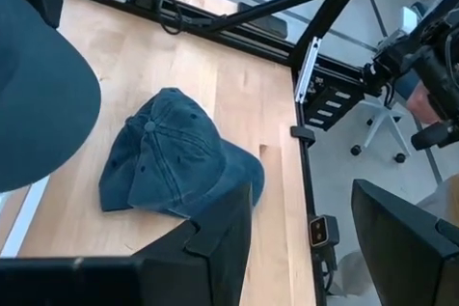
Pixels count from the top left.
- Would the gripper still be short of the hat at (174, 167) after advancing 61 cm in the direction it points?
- No.
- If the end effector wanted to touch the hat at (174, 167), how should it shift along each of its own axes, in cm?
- 14.7 cm left, 13.4 cm down and 29.6 cm forward.
